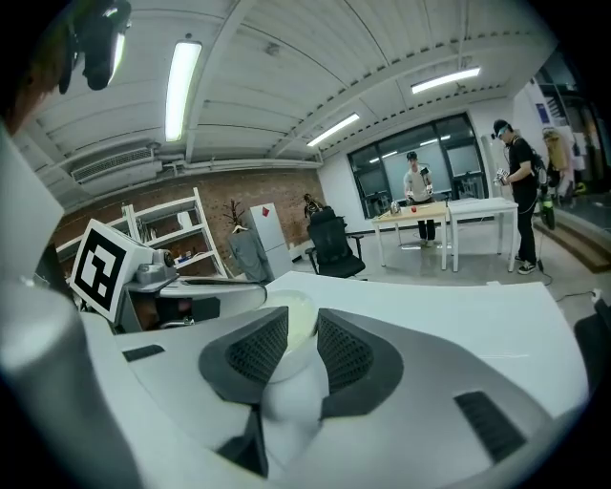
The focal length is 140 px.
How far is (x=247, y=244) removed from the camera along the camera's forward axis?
2393 millimetres

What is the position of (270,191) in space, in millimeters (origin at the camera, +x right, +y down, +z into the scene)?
(-830, -1215, 3458)

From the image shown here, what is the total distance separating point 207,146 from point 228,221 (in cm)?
150.8

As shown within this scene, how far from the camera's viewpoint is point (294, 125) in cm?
243.2

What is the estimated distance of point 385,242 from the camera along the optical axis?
3065 millimetres

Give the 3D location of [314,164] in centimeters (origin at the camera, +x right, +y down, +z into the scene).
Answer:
(32.2, -228.2, 407.9)

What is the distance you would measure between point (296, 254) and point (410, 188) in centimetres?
289.8

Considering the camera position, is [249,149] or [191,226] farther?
[249,149]

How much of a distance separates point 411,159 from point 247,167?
3.13 m

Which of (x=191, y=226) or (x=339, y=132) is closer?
(x=191, y=226)

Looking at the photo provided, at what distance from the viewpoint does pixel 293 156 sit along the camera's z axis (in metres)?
3.82

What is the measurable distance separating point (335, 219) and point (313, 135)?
250.8cm

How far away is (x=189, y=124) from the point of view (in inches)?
48.68

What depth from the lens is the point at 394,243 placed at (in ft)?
9.21

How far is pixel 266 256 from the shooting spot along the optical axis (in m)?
2.56

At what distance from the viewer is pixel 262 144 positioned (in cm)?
282.1

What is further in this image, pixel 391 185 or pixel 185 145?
pixel 391 185
